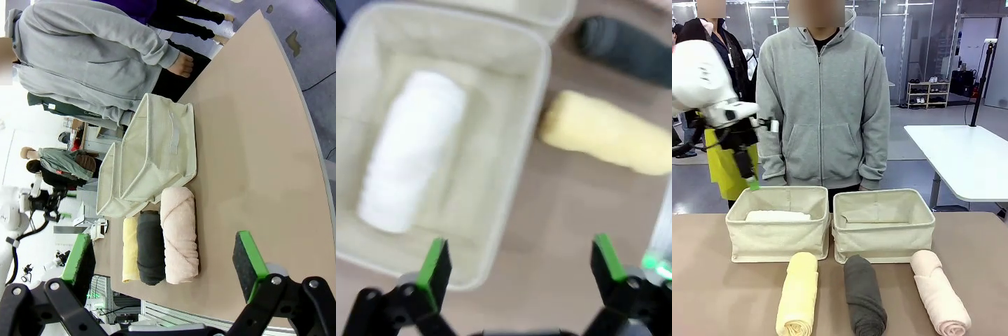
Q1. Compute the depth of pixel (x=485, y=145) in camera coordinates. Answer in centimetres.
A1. 37.1

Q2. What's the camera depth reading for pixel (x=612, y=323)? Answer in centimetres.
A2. 6.8

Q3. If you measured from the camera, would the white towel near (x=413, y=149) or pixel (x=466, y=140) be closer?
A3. white towel near (x=413, y=149)

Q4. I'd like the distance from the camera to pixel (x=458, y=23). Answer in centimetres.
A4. 24.4

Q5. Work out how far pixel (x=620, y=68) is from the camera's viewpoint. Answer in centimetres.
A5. 35.5

